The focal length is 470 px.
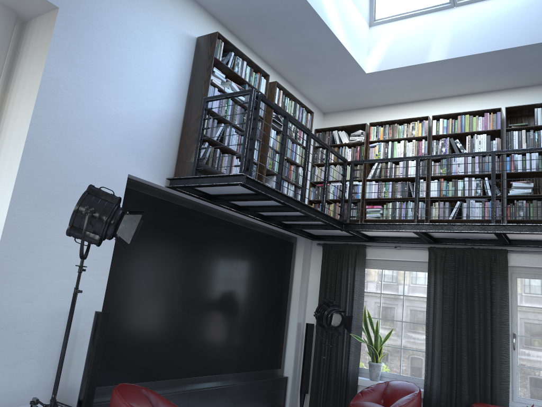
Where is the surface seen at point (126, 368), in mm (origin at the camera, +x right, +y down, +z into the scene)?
(-1328, 1691, 4318)

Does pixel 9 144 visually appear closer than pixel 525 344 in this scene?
Yes

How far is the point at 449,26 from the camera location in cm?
578

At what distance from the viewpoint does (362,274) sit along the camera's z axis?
654 centimetres

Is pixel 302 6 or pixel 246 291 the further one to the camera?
pixel 246 291

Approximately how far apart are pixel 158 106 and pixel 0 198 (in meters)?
1.70

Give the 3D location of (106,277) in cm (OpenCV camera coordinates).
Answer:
(-142, 80, 403)

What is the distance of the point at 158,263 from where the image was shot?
469cm

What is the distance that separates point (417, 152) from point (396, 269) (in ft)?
5.36

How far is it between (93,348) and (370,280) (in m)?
4.13

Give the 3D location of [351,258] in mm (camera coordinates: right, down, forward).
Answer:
(1149, 1048, 6676)

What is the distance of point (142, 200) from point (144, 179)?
0.24 meters

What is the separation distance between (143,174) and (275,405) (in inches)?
148

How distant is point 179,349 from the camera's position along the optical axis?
489cm

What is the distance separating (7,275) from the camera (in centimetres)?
333

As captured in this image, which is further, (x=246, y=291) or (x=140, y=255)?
(x=246, y=291)

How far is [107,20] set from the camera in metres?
4.15

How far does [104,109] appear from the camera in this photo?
4.08 metres

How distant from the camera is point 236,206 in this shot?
553 centimetres

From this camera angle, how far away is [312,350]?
259 inches

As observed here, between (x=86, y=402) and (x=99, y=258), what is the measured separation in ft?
3.63

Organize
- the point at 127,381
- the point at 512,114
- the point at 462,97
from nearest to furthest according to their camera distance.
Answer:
the point at 127,381
the point at 512,114
the point at 462,97

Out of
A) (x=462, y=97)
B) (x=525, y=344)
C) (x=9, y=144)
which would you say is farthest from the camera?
(x=462, y=97)
